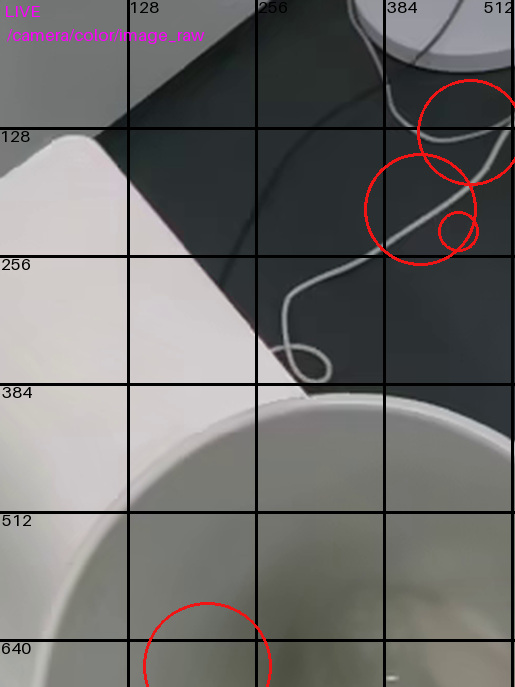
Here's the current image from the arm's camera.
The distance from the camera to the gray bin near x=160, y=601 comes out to 337 millimeters.
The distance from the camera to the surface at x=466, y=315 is 1380 millimeters.
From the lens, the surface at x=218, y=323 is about 615 millimeters away.
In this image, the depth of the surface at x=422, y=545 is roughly 392 millimeters.
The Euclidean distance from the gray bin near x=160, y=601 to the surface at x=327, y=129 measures 1453 millimeters.
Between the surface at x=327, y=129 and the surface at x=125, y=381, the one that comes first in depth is the surface at x=125, y=381.
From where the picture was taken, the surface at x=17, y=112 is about 1702 millimeters away.
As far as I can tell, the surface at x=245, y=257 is 1570 millimeters from the camera.
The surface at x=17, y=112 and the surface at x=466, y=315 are 985 millimeters apart.
